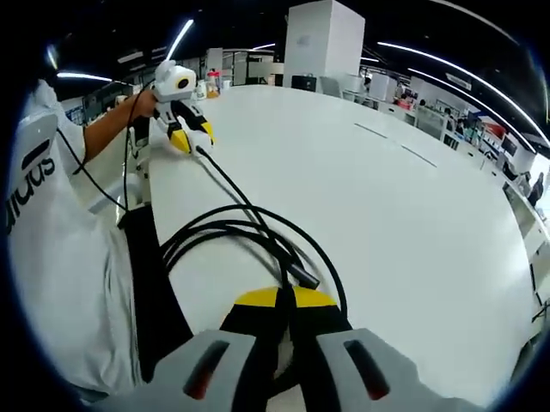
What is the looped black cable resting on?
the white table

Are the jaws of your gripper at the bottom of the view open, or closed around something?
closed around something

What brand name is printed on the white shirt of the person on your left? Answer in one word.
adidas

Please compare the white table at (387, 215) and the spot at pixel (175, 115) and say which is nearer to the camera.
the white table at (387, 215)

What is the depth value of the spot at pixel (405, 260)? Round it.
15 centimetres

